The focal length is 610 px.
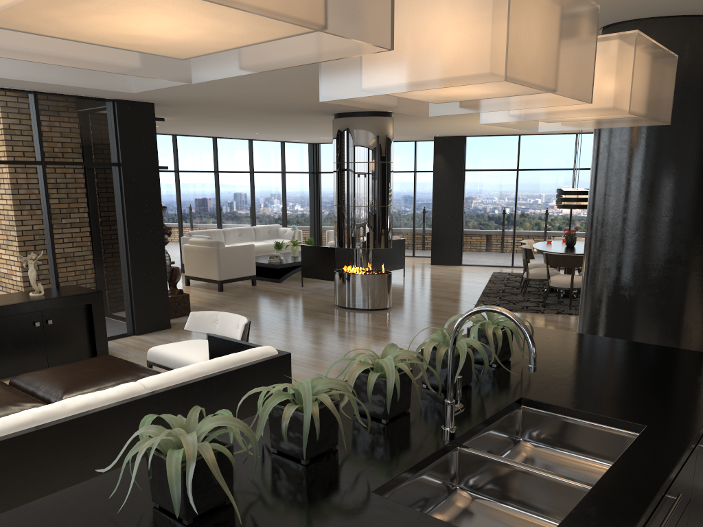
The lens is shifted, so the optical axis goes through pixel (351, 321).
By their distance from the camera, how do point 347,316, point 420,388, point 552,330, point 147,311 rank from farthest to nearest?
point 347,316
point 147,311
point 552,330
point 420,388

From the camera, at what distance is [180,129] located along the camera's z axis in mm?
10774

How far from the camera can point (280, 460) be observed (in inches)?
67.2

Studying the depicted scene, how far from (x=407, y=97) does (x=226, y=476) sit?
118 cm

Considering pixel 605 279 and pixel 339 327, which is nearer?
pixel 605 279

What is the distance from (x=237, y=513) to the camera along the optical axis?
1.32 m

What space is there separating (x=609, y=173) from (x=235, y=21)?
3374mm

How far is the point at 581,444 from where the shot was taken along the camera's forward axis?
2.08m

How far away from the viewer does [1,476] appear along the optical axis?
264 centimetres

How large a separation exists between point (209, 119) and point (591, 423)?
27.1 ft

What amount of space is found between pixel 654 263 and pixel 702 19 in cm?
139

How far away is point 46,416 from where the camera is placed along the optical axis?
9.23 ft

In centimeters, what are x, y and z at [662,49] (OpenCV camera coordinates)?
(111, -97, 216)

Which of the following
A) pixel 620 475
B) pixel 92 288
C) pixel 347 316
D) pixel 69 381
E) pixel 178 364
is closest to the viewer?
pixel 620 475

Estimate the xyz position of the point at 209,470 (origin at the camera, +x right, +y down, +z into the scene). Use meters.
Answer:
(-0.33, 0.35, 1.41)

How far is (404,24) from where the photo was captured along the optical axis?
1435 millimetres

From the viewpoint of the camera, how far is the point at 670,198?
366 centimetres

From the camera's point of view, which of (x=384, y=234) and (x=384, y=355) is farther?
(x=384, y=234)

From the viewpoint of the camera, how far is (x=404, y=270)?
1172 cm

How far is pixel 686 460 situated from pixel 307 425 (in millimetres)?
1131

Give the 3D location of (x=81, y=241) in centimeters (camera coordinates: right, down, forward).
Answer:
(-303, -89, 680)

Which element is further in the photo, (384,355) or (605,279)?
(605,279)

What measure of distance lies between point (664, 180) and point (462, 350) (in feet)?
7.51
